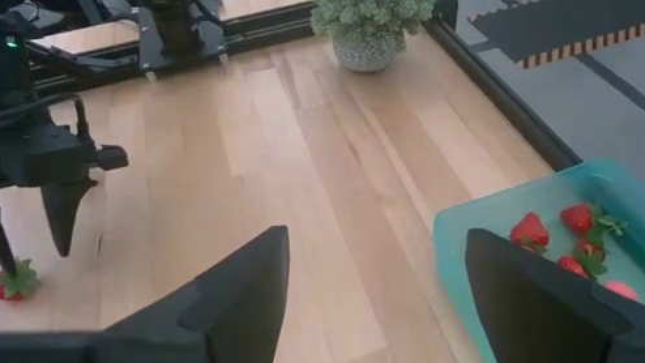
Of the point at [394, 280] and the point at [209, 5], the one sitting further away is the point at [209, 5].
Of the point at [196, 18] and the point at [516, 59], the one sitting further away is the point at [516, 59].
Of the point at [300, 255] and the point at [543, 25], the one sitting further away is the point at [543, 25].
